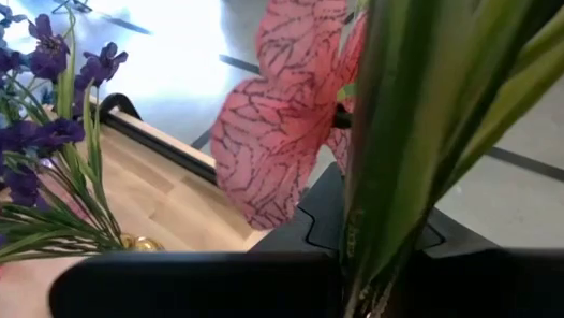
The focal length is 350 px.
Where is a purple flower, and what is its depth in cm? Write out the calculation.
Pixel: (100, 67)
Edges: (87, 77), (115, 45)
Size in pixels = sqrt((115 - 87)^2 + (77 - 45)^2) = 43 px
True size: about 3.4 cm
Distance = focal length * true size / size in pixels = 350 * 3.4 / 43 = 27.7 cm
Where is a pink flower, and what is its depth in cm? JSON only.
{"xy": [271, 130], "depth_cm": 8.8}
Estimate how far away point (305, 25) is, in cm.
8.7
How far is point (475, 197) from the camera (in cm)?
149.2
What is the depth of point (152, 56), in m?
2.60
